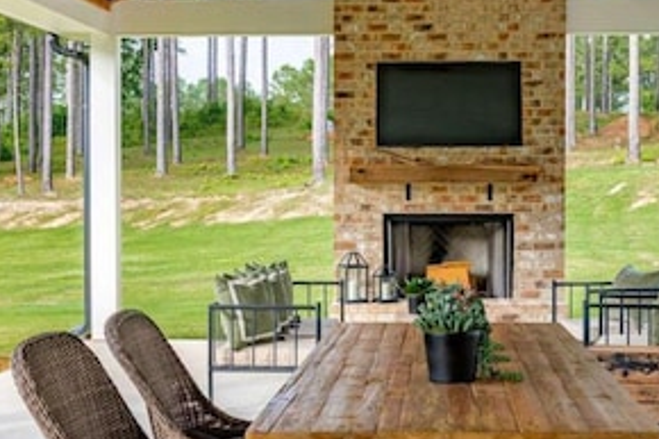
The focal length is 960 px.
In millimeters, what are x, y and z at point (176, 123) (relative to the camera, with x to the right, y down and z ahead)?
(-2707, -1722, 17593)

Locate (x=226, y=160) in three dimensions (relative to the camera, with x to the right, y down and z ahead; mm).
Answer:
(-1858, -1094, 17912)

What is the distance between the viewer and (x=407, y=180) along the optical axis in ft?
26.4

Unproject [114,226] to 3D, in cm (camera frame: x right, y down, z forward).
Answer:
(-190, 5, 895)

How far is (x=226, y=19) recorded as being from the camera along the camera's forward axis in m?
8.46

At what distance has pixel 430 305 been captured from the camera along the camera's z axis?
2998 mm

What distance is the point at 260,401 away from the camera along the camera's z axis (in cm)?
632

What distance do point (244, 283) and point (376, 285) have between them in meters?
1.25

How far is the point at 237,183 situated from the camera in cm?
1694

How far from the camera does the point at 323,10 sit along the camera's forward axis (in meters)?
8.38

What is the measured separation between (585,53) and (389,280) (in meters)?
12.3

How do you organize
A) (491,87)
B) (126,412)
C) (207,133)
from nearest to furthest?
(126,412) < (491,87) < (207,133)

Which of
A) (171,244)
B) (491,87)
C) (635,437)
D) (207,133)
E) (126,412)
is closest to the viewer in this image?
(635,437)

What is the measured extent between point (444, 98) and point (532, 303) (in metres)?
1.91

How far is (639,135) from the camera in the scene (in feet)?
57.5

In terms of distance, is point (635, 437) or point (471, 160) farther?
point (471, 160)

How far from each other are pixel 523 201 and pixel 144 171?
11131 mm

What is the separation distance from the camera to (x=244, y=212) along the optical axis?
1625 cm

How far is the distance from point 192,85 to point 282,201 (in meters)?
4.36

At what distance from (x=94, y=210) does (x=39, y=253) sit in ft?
24.2

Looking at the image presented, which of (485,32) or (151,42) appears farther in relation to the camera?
(151,42)

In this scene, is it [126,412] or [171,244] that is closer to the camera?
[126,412]

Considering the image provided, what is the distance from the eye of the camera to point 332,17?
328 inches
